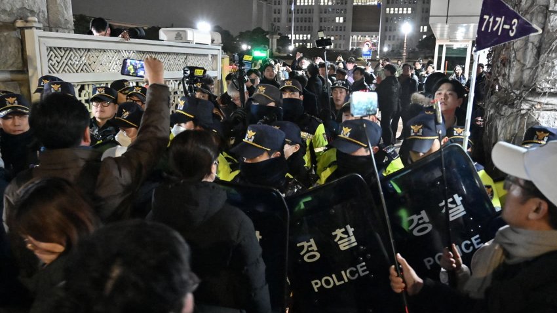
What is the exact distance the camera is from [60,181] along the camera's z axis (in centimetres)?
148

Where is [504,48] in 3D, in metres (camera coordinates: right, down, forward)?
(2.71, -1.29, 4.79)

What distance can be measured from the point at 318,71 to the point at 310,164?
5.01 m

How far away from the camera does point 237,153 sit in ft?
9.41

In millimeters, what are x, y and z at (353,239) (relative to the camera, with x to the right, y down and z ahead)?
(407, 450, 2162)

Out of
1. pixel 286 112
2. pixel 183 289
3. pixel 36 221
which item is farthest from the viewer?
pixel 286 112

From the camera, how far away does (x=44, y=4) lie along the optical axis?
6.62 metres

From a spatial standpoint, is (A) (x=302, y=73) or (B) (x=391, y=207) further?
(A) (x=302, y=73)

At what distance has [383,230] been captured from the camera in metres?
2.13

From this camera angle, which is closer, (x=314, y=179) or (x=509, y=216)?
(x=509, y=216)

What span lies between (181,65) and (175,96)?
0.80 meters

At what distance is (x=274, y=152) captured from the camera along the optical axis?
2.94m

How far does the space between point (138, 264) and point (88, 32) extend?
8230mm

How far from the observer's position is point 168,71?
28.4 feet

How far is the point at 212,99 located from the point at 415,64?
44.8 ft

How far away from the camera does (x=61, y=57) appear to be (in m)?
6.16

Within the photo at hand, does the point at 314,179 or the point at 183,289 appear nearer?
the point at 183,289

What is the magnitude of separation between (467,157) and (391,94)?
6908mm

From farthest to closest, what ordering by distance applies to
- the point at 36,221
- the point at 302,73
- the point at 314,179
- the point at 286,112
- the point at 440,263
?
the point at 302,73 → the point at 286,112 → the point at 314,179 → the point at 440,263 → the point at 36,221

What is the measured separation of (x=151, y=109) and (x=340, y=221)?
1.22 metres

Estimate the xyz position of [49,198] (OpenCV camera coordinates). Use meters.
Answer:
(-0.80, 0.15, 1.39)

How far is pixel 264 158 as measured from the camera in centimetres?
293

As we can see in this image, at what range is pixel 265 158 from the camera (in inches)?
115
